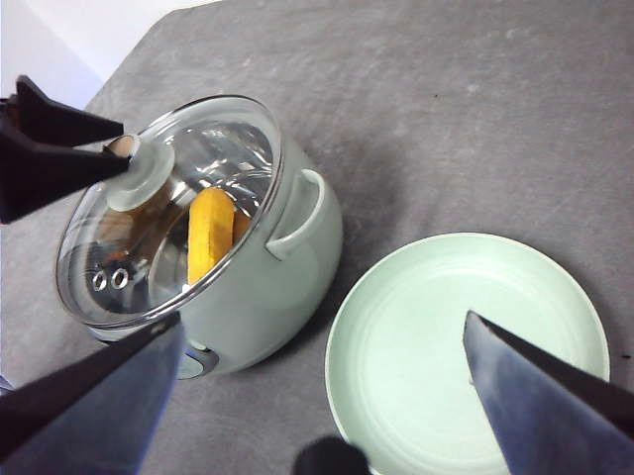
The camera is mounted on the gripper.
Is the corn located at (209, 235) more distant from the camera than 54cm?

no

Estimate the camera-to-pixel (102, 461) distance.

9.0cm

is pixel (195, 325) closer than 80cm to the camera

yes

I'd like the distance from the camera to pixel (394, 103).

53.5cm

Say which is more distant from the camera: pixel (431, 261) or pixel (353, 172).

pixel (353, 172)

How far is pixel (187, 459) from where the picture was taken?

40.7cm

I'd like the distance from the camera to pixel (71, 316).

36.0cm

